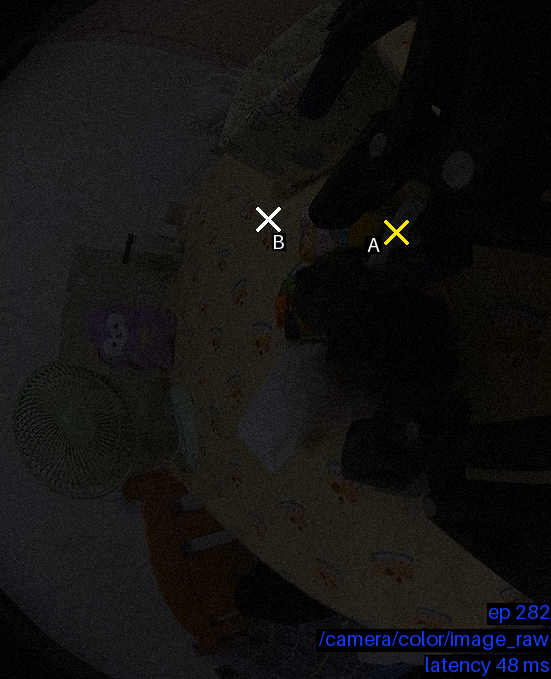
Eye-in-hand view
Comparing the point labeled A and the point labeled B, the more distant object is the point labeled B.
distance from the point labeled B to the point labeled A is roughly 18.4 cm
